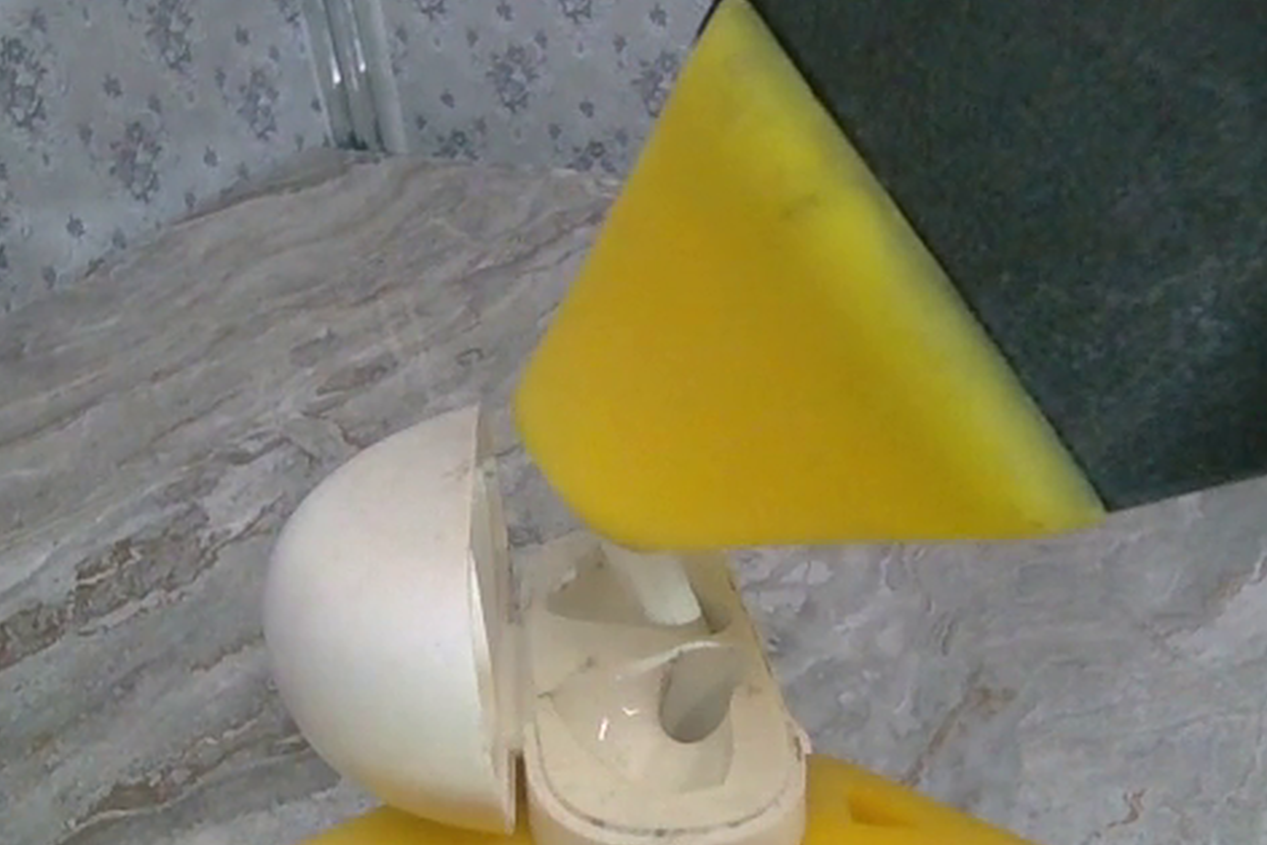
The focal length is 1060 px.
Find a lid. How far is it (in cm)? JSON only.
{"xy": [387, 626], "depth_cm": 6.6}
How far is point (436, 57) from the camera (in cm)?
77.8
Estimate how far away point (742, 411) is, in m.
0.065
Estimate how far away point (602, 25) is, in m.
0.713
